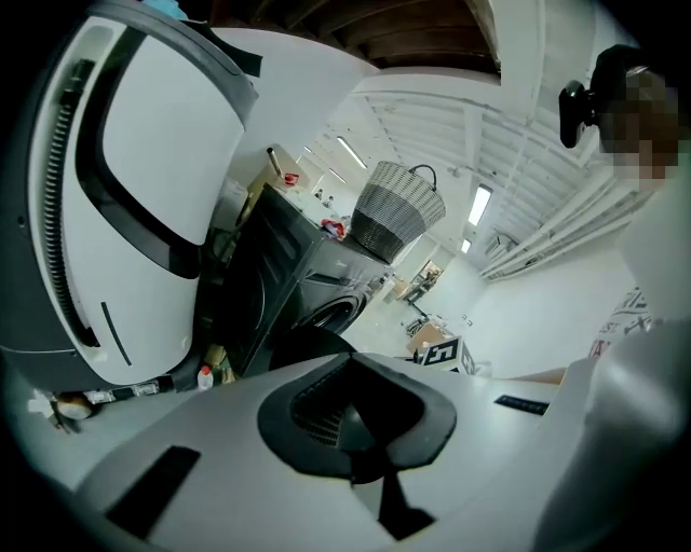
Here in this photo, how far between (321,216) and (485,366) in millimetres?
2023

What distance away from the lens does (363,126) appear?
7.899 feet

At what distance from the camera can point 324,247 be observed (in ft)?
1.31

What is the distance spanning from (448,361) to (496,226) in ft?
11.56

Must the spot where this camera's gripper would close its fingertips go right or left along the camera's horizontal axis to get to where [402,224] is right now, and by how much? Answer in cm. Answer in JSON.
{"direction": "right", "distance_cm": 24.8}

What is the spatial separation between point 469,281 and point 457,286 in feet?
1.22

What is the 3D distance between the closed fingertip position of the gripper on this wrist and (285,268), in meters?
0.39

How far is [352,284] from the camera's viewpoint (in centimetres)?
58.9

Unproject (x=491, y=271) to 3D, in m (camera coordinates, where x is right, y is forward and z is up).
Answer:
(3.686, 3.356, 0.085)

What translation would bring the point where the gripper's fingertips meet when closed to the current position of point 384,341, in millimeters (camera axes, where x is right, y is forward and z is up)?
(653, 2584, -1118)

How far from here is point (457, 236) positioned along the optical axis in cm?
386.7

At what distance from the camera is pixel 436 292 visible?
15.025 ft

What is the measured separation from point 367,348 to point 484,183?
2.79 meters

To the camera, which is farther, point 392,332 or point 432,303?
point 432,303

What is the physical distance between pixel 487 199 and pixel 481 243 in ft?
7.10

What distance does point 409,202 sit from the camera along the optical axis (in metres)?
0.66

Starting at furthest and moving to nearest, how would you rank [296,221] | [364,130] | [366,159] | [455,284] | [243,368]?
1. [455,284]
2. [366,159]
3. [364,130]
4. [243,368]
5. [296,221]

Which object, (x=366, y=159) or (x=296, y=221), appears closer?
(x=296, y=221)

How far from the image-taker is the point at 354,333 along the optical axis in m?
2.47

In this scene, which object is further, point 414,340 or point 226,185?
point 414,340

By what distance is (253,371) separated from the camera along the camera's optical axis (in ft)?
1.91

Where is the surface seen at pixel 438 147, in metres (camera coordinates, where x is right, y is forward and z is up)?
(1.331, 1.821, 1.855)

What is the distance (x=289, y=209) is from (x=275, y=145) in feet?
4.26

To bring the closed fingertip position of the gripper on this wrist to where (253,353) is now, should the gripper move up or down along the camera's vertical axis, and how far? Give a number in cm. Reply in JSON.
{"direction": "down", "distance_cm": 24.1}

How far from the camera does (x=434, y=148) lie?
1902mm

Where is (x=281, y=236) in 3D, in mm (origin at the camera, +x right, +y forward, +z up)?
(-206, 484, 119)

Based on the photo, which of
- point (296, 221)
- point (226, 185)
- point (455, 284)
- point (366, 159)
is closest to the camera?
point (296, 221)
